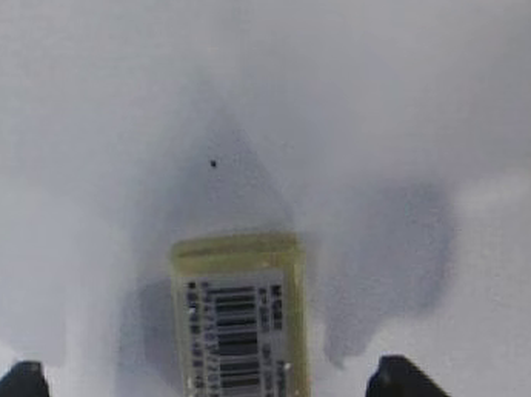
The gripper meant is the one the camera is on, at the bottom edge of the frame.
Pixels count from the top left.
Prompt: how far to the eraser at pixel 239,328 from the fingertips
Measure in cm. Leave out the unit.
Response: 1.1

